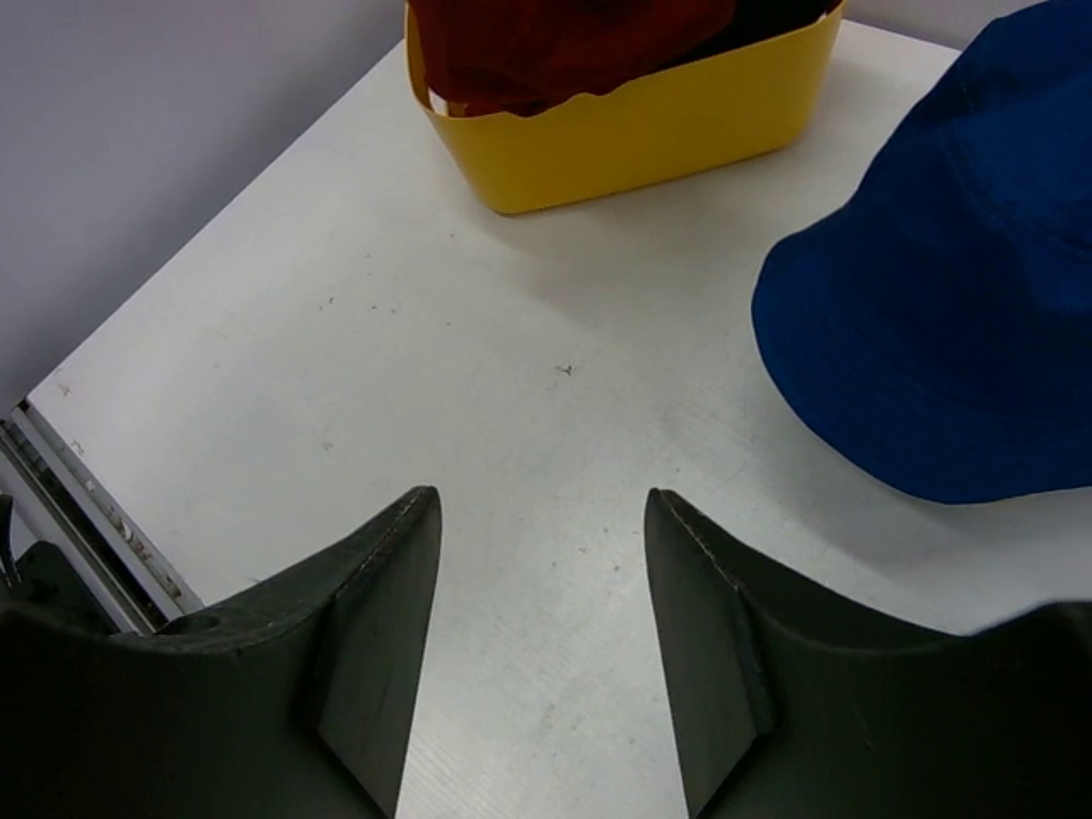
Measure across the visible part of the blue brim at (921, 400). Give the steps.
True size ≈ 16.1 cm
Opposite edges: (765, 267), (1030, 493)
Size in the image = √((1030 − 765)² + (493 − 267)²) = 348 px
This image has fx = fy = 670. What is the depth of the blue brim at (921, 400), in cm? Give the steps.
Distance from the camera = focal length × true size / size in the image = 670 × 16.1 / 348 = 31.0 cm
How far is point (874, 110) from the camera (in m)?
0.53
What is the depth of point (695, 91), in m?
0.45
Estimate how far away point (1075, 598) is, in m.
0.36
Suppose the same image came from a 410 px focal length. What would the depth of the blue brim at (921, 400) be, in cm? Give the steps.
Distance from the camera = focal length × true size / size in the image = 410 × 16.1 / 348 = 19.0 cm
